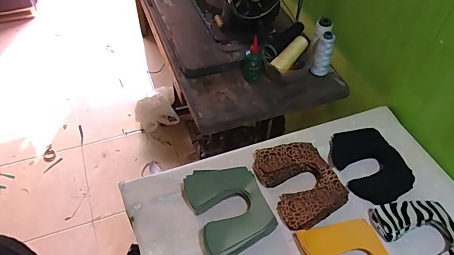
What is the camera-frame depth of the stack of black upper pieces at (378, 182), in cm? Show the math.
Edges: (343, 131), (394, 200)
True span parallel to the image plane: about 16.8 cm
Span in pixels = sqrt((394 - 343)^2 + (200 - 131)^2) = 86 px
Focal length: about 360 px
Depth = focal length * true span / span in pixels = 360 * 16.8 / 86 = 70.3 cm
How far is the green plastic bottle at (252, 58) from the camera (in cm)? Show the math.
Edges: (256, 35), (250, 82)
True span parallel to the image plane: about 11.3 cm
Span in pixels = sqrt((256 - 250)^2 + (82 - 35)^2) = 47 px
Depth = focal length * true span / span in pixels = 360 * 11.3 / 47 = 86.6 cm
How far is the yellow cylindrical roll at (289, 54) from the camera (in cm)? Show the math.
Edges: (276, 68), (307, 39)
True span parallel to the image plane: about 10.1 cm
Span in pixels = sqrt((307 - 276)^2 + (68 - 39)^2) = 42 px
Depth = focal length * true span / span in pixels = 360 * 10.1 / 42 = 86.6 cm
